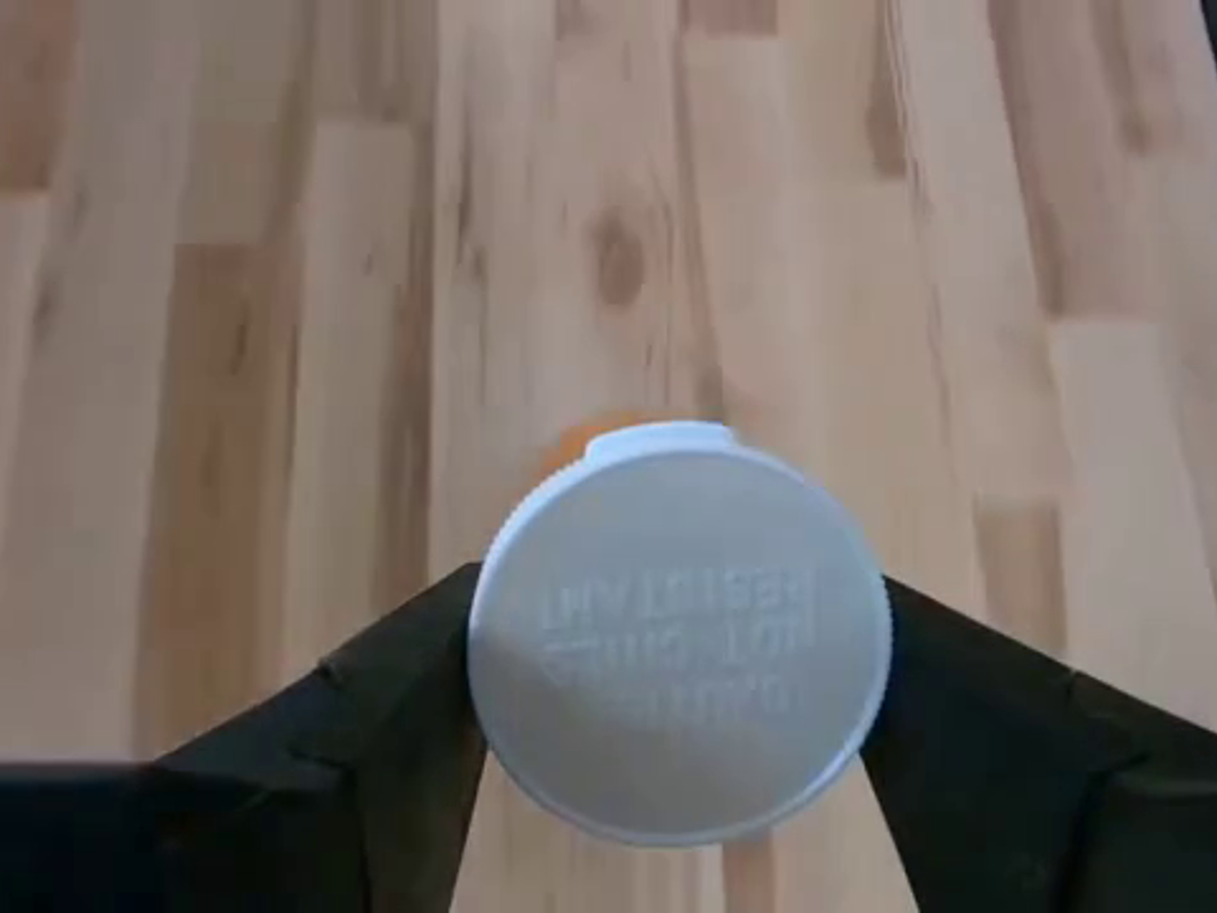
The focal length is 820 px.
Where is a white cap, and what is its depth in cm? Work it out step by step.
Position in the image: (683, 625)
Edges: (528, 791), (825, 494)
Size in the image = sqrt((825 - 528)^2 + (791 - 494)^2) = 420 px
True size: about 4.4 cm
Depth = focal length * true size / size in the image = 820 * 4.4 / 420 = 8.6 cm
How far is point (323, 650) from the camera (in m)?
0.255
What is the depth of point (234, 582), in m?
0.258
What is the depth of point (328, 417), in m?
0.272
